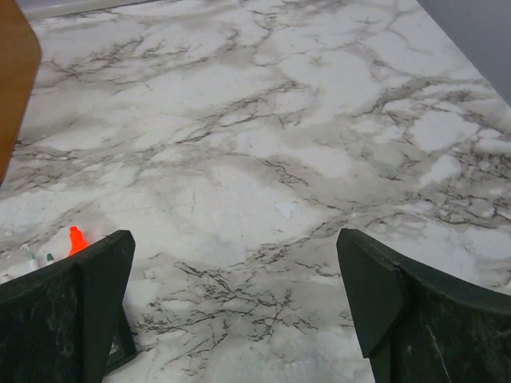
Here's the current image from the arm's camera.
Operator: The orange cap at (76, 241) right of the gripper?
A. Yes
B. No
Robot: B
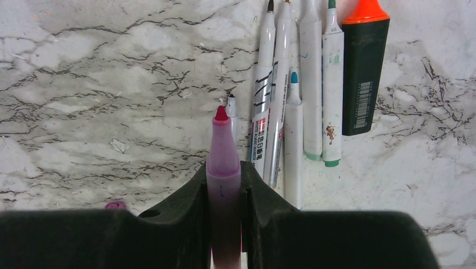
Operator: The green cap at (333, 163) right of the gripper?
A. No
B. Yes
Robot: B
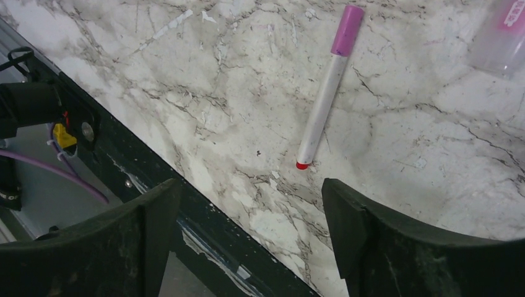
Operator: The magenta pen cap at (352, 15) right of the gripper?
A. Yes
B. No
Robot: A
